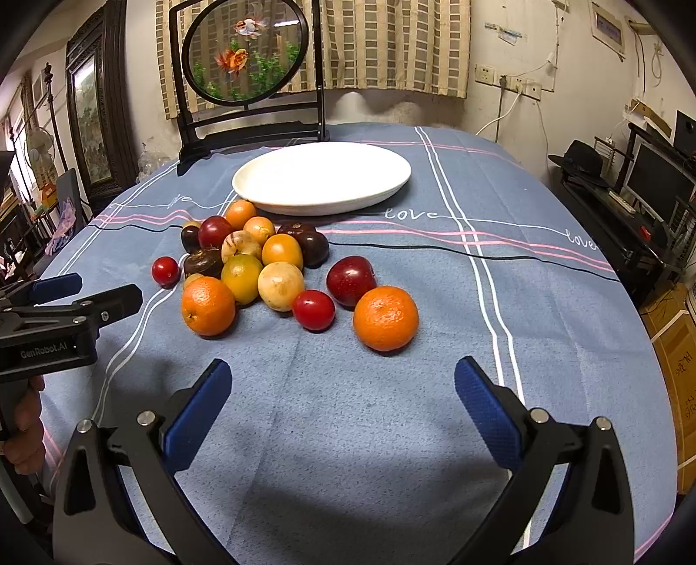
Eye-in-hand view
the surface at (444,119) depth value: 95.5 cm.
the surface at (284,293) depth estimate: 19.1 cm.
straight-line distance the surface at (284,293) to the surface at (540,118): 137.6 cm.
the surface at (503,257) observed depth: 23.3 cm.
